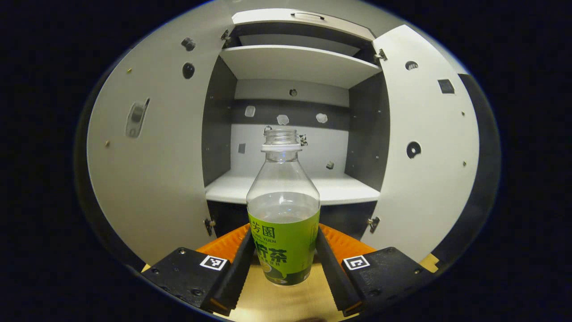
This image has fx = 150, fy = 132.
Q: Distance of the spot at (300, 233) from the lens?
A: 9.3 centimetres.
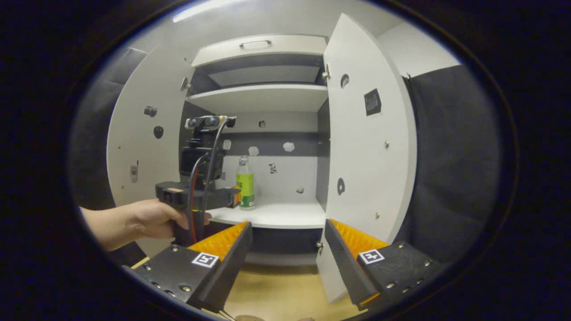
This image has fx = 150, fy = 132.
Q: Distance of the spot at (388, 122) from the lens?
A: 13.0 centimetres.
